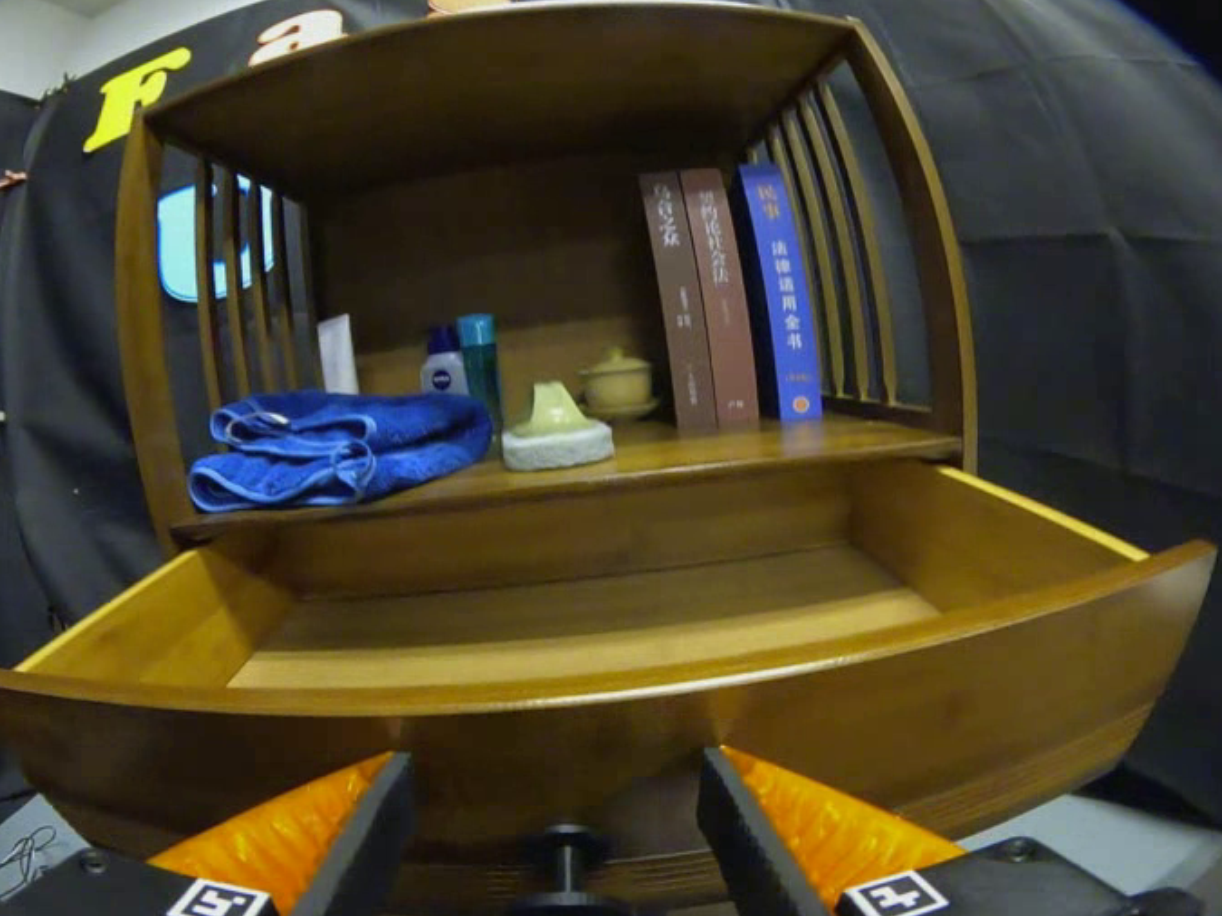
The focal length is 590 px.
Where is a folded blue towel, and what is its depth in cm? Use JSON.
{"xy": [339, 448], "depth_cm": 35.5}
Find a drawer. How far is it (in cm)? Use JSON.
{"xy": [563, 701], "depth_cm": 13.5}
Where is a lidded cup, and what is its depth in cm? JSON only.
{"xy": [620, 382], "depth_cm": 55.2}
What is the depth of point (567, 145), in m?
0.534
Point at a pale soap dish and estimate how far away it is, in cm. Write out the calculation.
Pixel: (556, 429)
Endpoints: (506, 430), (598, 421)
Size in pixels = √((598 - 506)² + (430 - 421)²) = 92 px
Actual size ≈ 6.1 cm
Depth = focal length · actual size / size in pixels = 590 · 6.1 / 92 = 39.1 cm
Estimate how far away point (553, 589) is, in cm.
46.4
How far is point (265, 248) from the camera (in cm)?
50.3
